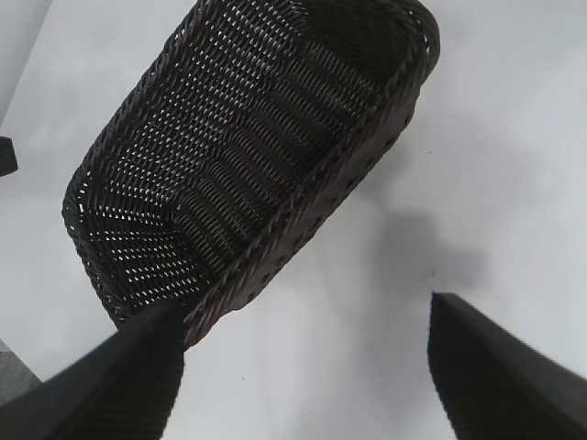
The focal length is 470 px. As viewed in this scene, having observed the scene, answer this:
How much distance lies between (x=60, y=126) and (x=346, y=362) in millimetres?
470

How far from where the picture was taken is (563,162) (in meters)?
0.306

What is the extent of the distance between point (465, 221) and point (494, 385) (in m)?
0.252

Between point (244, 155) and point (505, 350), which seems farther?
point (244, 155)

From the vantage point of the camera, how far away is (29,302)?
0.535 m

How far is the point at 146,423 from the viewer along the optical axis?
9.7 centimetres

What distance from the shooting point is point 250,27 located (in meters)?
0.384

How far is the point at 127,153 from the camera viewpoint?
37.7cm

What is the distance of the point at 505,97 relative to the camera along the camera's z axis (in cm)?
33.5

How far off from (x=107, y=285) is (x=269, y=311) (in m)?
0.124

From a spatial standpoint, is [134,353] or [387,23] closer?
[134,353]

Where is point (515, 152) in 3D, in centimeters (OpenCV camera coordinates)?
(14.9, -3.9, 32.1)

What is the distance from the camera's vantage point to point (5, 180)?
2.038 ft

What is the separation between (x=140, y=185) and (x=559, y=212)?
1.035 feet

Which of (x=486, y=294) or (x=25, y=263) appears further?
(x=25, y=263)

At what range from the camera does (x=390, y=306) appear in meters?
0.333

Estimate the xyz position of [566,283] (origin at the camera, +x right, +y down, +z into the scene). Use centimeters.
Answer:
(16.3, 4.5, 28.7)

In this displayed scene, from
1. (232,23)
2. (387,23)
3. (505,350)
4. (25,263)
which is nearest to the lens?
(505,350)

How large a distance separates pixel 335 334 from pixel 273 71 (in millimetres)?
228

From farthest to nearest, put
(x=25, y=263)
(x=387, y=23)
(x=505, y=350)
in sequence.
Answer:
(x=25, y=263), (x=387, y=23), (x=505, y=350)

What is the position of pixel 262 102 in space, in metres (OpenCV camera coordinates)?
(-0.030, -0.097, 0.422)

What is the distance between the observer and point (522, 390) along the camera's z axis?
7.7 cm

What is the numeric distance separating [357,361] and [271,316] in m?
0.078
